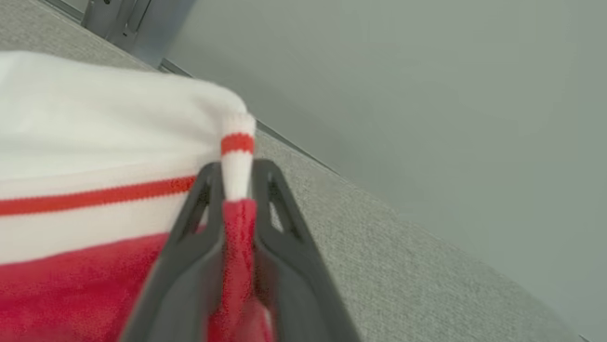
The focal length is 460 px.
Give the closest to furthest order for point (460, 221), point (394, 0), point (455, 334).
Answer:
point (455, 334) → point (394, 0) → point (460, 221)

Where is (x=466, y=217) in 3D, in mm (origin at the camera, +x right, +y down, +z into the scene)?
(227, 65, 705)

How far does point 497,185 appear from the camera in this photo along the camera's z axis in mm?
633

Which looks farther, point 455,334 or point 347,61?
point 347,61

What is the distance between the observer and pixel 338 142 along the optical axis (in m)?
0.619

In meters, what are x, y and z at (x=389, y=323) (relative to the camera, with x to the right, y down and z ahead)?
(0.042, 0.077, 0.246)

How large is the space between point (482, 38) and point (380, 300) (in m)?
0.313

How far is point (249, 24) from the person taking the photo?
0.483 metres

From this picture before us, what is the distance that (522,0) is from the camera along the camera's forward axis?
1.380ft

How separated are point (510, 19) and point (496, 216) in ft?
1.072

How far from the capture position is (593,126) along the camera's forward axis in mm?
526

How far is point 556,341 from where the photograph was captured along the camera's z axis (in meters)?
0.349

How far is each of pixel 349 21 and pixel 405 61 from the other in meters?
0.076

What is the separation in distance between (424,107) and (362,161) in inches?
5.00

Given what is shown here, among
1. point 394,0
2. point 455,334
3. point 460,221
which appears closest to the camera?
point 455,334

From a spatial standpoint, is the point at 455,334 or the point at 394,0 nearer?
the point at 455,334

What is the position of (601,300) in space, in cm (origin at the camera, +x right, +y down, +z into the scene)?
(45.8, 20.0, 80.4)

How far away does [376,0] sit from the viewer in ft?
1.442

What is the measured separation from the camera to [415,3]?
17.19 inches

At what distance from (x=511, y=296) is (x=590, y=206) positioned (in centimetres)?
36.8

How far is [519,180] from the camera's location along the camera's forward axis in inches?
24.30

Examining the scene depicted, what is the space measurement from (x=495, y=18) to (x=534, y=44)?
0.154 feet
